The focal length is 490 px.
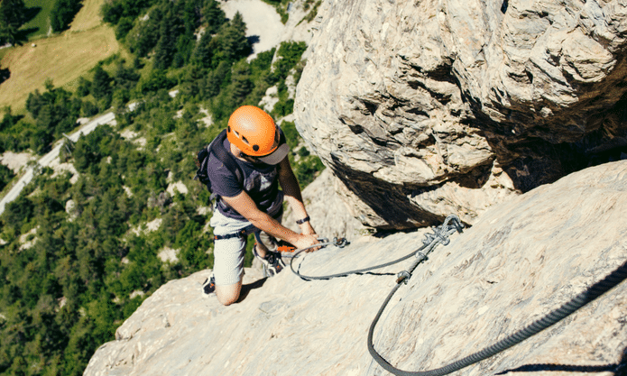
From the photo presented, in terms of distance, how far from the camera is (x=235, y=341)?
25.0 feet

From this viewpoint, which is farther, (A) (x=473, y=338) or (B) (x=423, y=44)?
(B) (x=423, y=44)

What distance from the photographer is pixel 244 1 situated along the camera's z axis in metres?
56.1

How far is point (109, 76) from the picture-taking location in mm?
54918

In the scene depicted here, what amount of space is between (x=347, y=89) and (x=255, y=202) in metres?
2.28

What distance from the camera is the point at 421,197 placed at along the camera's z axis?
809 centimetres

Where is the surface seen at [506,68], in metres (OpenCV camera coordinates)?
(2.02, -1.26, 5.15)

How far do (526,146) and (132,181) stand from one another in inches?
1643

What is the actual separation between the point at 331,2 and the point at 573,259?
655cm

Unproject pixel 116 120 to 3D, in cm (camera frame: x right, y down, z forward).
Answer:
(-2085, -719, 5101)

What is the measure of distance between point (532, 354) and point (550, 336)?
0.64 ft

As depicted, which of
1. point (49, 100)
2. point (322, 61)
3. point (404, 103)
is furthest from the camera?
point (49, 100)

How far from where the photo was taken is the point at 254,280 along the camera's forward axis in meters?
9.56

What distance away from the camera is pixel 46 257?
4294cm

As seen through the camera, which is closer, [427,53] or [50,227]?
[427,53]

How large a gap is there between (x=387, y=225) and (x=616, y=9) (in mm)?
6435

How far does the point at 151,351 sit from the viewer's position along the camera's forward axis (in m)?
9.27

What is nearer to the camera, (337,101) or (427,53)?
(427,53)

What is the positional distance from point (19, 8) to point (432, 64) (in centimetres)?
7280

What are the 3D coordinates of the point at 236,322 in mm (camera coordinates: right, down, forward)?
(-1272, 2209, 8208)

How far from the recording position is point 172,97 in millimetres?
51710

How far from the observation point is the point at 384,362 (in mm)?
3975

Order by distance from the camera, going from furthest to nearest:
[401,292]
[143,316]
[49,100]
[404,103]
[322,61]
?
1. [49,100]
2. [143,316]
3. [322,61]
4. [404,103]
5. [401,292]
